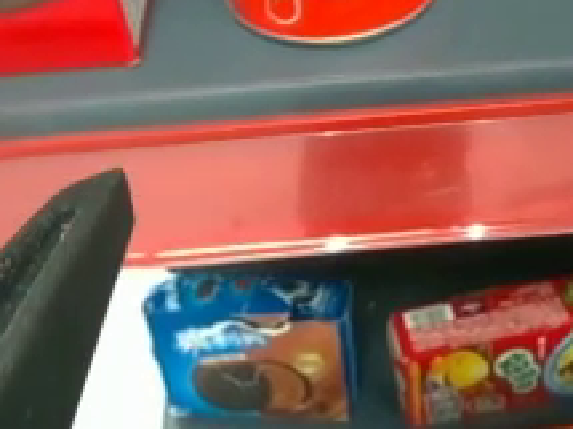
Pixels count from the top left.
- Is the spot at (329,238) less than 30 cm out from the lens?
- yes
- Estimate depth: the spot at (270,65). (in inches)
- ~9.9 in
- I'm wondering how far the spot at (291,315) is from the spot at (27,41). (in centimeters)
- ~28.8 cm
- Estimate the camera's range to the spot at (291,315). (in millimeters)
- ~515 mm
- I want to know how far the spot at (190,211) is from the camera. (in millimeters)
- ~251 mm
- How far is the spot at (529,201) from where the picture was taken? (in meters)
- ~0.240 m
